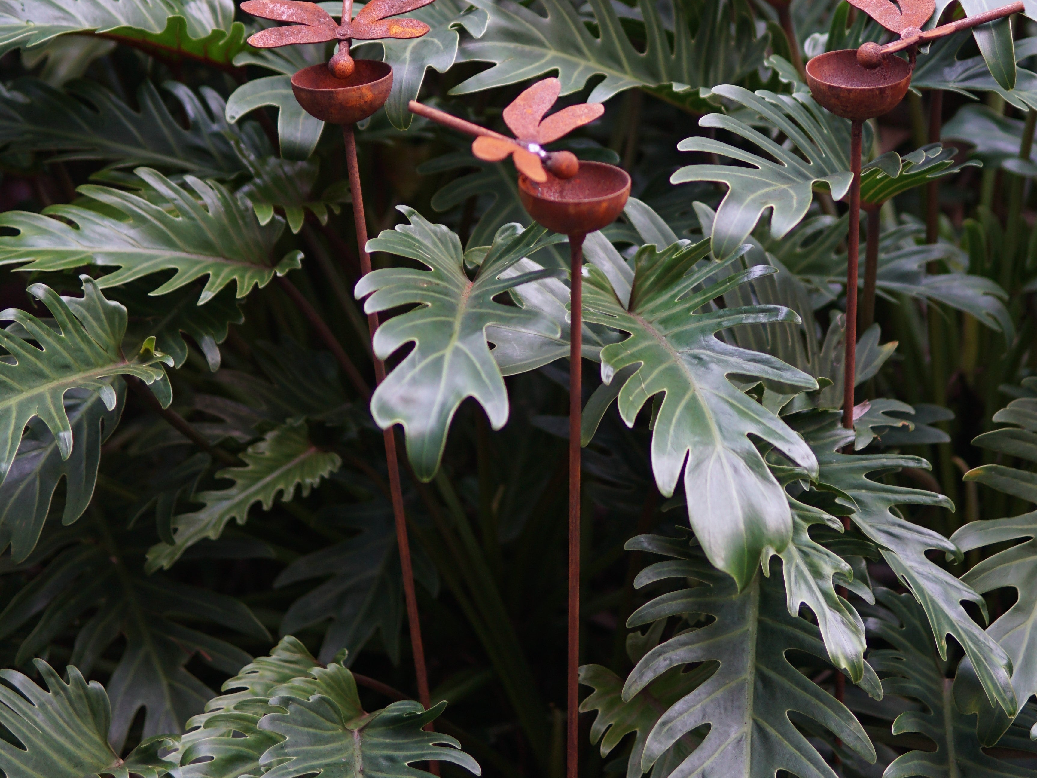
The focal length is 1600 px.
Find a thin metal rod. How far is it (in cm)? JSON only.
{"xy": [852, 283], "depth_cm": 106.7}
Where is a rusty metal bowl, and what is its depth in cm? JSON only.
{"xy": [577, 198], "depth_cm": 91.8}
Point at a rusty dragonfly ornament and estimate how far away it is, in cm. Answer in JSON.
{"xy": [527, 132], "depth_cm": 92.7}
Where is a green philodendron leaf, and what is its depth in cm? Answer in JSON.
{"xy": [738, 745], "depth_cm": 103.6}
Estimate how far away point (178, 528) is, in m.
1.238
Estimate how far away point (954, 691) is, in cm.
116.5
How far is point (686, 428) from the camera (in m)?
0.979
